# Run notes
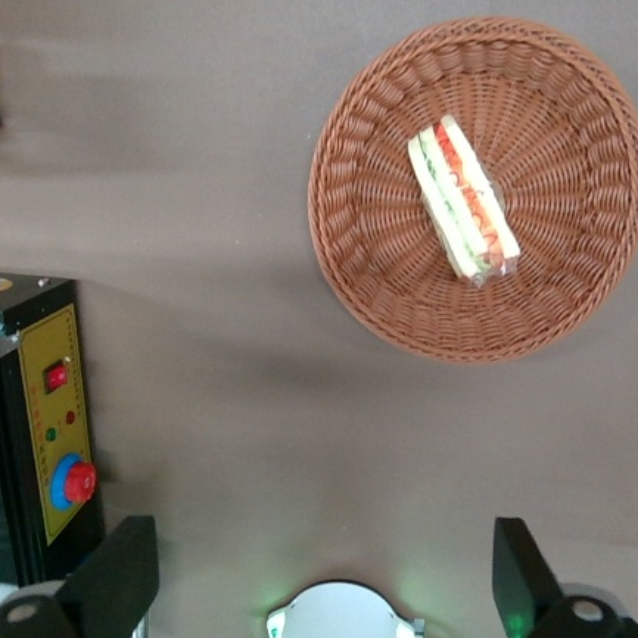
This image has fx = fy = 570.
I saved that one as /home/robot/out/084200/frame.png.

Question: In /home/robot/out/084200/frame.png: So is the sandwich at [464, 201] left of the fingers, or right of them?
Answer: right

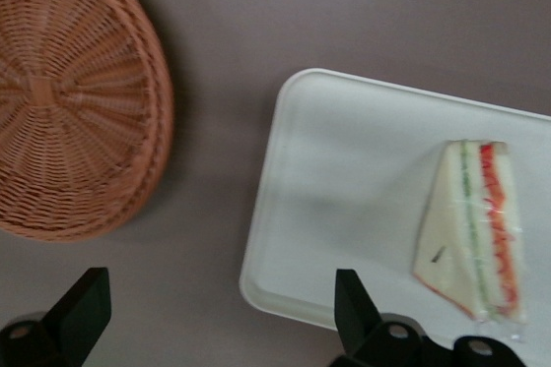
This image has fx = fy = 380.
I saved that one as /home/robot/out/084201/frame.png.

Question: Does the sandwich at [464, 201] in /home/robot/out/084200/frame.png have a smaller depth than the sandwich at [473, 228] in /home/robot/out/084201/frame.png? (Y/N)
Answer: N

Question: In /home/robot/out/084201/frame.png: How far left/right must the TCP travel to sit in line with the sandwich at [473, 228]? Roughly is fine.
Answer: right 18 centimeters

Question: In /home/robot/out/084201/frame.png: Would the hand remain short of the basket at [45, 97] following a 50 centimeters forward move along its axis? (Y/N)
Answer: N

